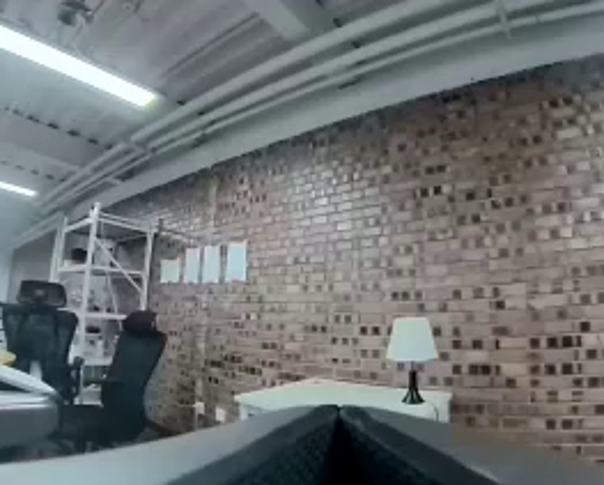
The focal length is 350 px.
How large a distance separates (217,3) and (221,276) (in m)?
1.80

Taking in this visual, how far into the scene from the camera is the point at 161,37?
208.9 cm

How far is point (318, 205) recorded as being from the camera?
6.826 ft

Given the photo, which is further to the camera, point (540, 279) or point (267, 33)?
point (267, 33)

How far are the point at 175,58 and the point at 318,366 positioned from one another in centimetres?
231.1

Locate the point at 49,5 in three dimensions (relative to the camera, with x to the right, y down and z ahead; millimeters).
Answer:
(-1683, -1493, 1728)

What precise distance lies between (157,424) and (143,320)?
123.9 cm

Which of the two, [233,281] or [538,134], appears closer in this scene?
[538,134]

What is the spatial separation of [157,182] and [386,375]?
283.9cm

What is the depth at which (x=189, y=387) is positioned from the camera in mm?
2549

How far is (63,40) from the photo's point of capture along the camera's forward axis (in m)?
2.06

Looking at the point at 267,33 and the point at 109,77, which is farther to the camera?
the point at 267,33

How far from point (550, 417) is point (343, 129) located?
188.2 centimetres

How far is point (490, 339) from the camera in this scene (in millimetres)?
1373

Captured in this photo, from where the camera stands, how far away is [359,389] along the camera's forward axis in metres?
1.60

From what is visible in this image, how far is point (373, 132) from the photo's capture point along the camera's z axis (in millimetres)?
1931

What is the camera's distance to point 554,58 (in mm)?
1330

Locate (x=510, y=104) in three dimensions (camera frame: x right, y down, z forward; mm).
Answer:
(1031, -688, 1457)

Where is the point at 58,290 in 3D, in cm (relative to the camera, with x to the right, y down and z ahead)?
(-156.8, 31.7, 201.7)

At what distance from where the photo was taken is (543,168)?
132.8cm

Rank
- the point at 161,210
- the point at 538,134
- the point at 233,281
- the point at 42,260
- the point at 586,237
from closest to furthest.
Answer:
the point at 586,237
the point at 538,134
the point at 233,281
the point at 161,210
the point at 42,260

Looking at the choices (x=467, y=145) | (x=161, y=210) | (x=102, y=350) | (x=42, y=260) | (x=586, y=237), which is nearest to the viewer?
(x=586, y=237)

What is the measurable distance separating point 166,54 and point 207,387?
242.0 centimetres
